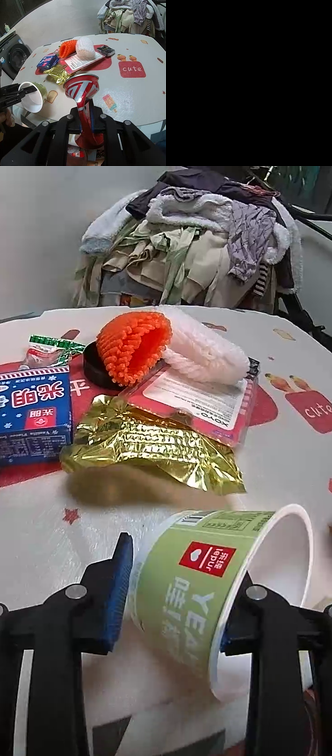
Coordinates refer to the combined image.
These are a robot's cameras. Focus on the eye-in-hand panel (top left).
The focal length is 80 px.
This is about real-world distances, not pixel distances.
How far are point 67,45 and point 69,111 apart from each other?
0.735 ft

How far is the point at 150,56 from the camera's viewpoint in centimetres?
23.3

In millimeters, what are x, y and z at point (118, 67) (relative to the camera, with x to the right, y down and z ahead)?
(121, -51, 244)

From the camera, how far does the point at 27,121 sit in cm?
21.8

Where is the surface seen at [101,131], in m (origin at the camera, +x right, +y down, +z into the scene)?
(0.017, 0.047, 0.063)

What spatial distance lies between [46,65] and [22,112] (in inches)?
9.13

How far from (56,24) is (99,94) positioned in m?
1.161

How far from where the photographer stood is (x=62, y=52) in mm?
287

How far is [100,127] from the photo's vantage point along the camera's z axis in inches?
2.58

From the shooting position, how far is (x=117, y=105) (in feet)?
0.587

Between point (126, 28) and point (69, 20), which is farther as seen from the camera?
point (69, 20)

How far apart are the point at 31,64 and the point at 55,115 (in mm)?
408

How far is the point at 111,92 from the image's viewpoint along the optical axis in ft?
0.668

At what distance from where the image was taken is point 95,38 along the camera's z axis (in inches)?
16.24

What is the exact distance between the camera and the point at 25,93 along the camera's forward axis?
0.167 meters

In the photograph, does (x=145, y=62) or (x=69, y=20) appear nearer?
(x=145, y=62)

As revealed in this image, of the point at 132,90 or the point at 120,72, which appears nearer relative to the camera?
the point at 132,90

